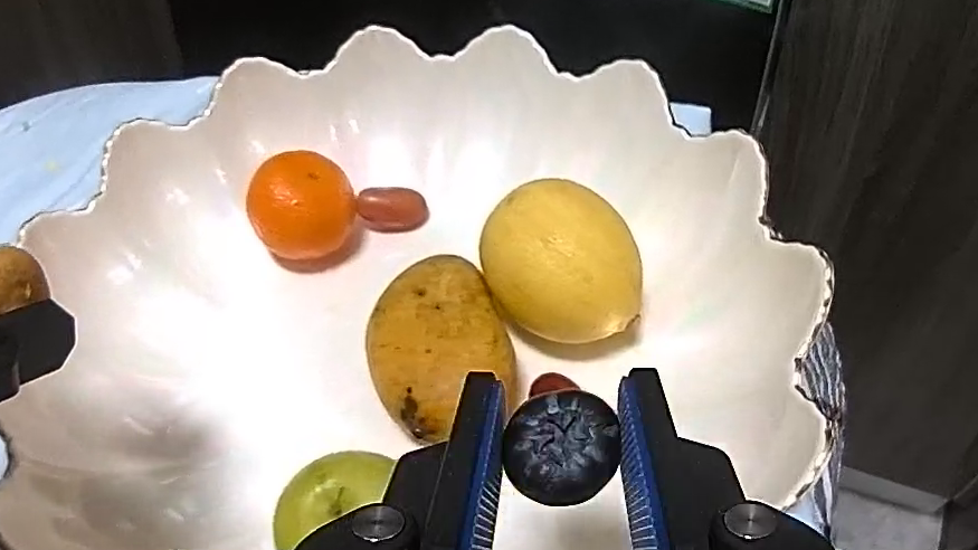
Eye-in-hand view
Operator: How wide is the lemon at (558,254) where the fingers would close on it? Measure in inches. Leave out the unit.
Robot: 2
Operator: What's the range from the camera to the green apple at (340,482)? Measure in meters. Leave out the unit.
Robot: 0.17
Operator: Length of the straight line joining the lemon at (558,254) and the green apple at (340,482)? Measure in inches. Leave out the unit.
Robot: 4
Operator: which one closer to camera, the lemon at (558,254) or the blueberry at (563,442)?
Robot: blueberry
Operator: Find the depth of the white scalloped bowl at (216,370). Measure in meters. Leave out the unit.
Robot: 0.24
